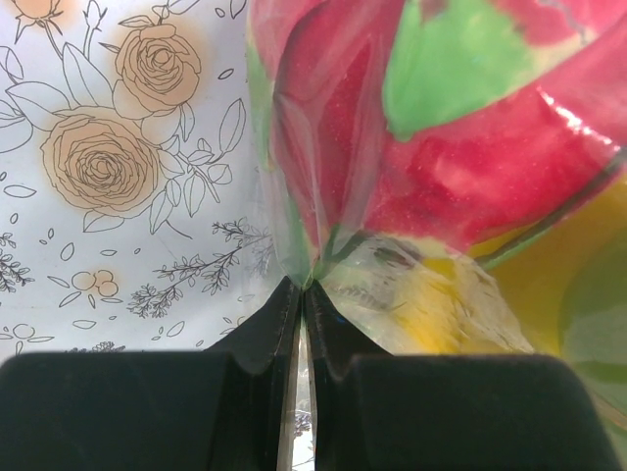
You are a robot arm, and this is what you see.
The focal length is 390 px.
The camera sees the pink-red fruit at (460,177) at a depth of 15.1 cm.
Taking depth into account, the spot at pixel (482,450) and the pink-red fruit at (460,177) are 13.7 cm apart.
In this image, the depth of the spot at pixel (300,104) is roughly 14.1 cm.
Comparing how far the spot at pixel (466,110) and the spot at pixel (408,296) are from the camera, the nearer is the spot at pixel (466,110).
